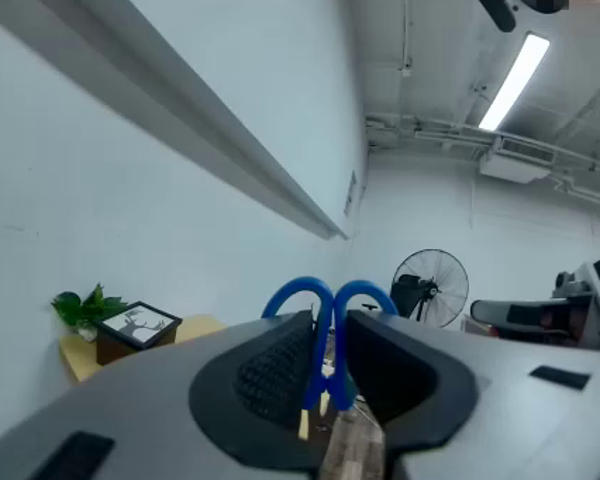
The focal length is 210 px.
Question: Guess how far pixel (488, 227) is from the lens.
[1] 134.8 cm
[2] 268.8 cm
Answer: [2]

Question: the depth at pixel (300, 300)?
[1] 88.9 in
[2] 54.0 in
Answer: [1]

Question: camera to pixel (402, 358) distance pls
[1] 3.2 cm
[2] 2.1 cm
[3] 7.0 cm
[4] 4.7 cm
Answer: [3]

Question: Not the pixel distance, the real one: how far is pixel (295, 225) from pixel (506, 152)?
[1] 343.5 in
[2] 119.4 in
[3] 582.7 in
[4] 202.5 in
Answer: [2]

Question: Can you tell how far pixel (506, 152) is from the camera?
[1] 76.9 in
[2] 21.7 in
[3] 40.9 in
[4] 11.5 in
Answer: [1]

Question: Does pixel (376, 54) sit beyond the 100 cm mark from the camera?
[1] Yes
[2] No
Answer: [1]

